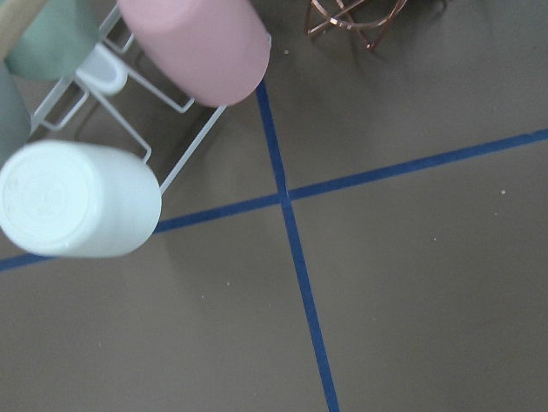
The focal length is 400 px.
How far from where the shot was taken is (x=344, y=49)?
37.3cm

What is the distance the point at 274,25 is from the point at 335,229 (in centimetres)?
19.5

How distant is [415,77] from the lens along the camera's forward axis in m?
0.373

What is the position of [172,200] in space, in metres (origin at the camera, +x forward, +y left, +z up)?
(0.367, 0.092, 0.005)

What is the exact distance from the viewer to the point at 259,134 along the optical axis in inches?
14.56

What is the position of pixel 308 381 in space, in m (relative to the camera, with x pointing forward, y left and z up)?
(0.362, -0.031, -0.158)

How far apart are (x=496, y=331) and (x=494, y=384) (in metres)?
0.048

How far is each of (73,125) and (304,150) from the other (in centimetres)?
21.1

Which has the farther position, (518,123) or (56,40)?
(518,123)

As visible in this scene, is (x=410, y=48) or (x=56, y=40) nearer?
(x=56, y=40)

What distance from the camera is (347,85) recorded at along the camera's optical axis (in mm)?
372

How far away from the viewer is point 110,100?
368 mm

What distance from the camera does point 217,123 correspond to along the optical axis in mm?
369

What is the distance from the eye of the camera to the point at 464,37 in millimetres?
374

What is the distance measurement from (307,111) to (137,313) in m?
0.238

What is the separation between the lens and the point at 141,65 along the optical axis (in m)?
0.369

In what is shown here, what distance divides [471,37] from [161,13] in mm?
298

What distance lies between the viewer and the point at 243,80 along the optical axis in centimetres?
28.4

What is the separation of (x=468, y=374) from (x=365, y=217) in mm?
169

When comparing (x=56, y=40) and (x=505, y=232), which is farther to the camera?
(x=505, y=232)

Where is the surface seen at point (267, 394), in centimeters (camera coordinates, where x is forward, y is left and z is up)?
(36.1, 0.6, -16.8)
